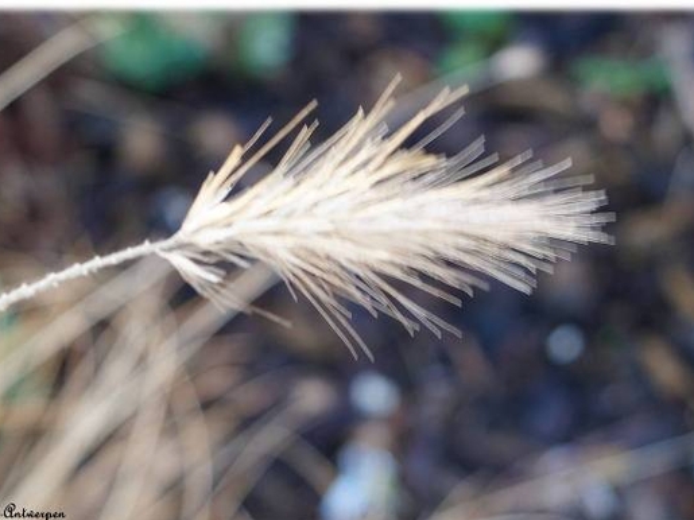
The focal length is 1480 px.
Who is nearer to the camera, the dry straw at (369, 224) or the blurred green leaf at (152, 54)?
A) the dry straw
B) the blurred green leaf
A
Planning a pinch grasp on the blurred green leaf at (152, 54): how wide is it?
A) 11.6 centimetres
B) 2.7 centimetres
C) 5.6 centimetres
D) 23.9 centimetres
B
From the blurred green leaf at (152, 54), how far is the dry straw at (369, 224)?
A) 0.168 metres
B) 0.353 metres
A
